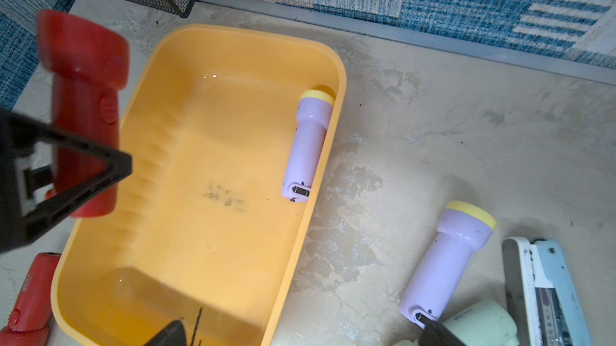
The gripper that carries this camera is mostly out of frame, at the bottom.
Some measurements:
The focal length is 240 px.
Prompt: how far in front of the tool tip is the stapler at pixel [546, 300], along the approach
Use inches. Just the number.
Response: 4

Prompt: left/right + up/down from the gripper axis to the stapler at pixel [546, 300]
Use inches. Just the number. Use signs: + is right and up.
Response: +9, -4

